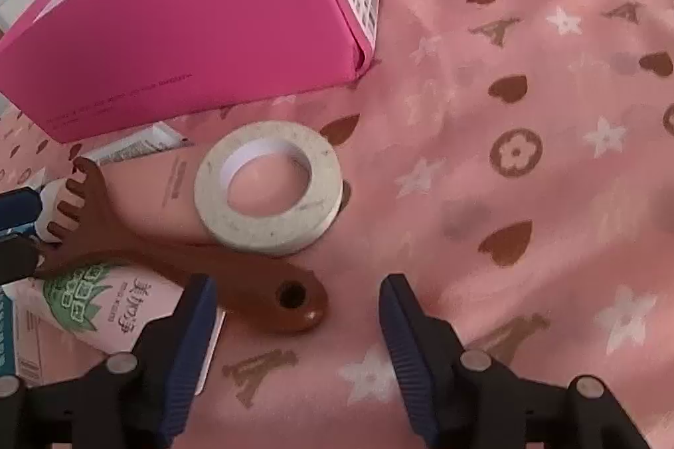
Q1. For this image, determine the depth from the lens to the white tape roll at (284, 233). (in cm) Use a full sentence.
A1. The camera is separated from the white tape roll at (284, 233) by 14.6 cm.

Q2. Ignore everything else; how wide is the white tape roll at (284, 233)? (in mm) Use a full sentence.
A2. Measured across, the white tape roll at (284, 233) comes to 60 mm.

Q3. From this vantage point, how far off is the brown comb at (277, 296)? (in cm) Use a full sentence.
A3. The brown comb at (277, 296) sits 12.9 cm from the camera.

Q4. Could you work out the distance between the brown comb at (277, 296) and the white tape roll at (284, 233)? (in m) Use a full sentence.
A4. From the brown comb at (277, 296) to the white tape roll at (284, 233) it is 0.025 m.

